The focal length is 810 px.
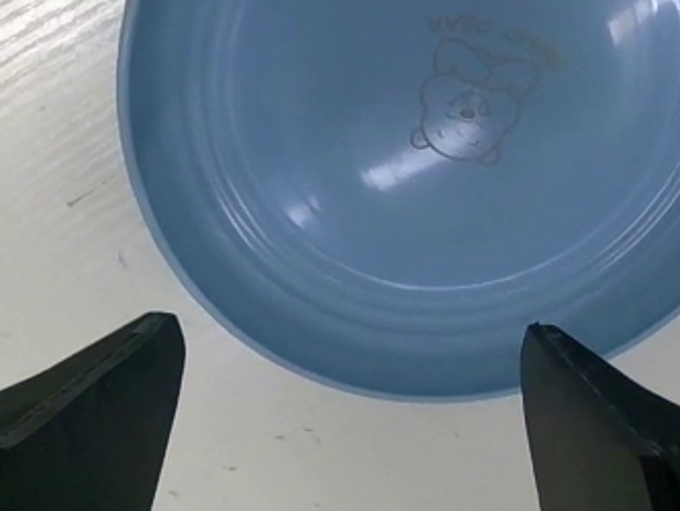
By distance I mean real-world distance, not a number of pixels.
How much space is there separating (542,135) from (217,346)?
140 mm

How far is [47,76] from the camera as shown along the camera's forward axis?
9.79 inches

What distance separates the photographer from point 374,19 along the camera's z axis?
0.782ft

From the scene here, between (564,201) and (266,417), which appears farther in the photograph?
(266,417)

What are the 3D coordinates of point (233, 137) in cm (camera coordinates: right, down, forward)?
(-3.2, -3.6, 24.5)

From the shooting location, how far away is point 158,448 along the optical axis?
5.60 inches

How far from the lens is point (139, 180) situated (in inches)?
8.63

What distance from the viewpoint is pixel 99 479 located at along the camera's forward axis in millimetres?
112

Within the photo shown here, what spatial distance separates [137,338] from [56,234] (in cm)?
15.7

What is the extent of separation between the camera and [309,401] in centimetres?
31.9

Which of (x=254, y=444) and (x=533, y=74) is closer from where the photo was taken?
(x=533, y=74)

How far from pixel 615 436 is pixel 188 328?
8.87 inches

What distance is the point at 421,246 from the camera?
27.5 centimetres

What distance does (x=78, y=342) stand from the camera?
29.5 cm

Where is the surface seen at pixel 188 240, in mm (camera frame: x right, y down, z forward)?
(-44, -5, 239)

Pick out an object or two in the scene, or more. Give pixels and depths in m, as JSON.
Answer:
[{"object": "blue plate", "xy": [474, 56], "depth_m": 0.247}]

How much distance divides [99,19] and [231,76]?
0.04 m

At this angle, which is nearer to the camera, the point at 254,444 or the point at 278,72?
the point at 278,72
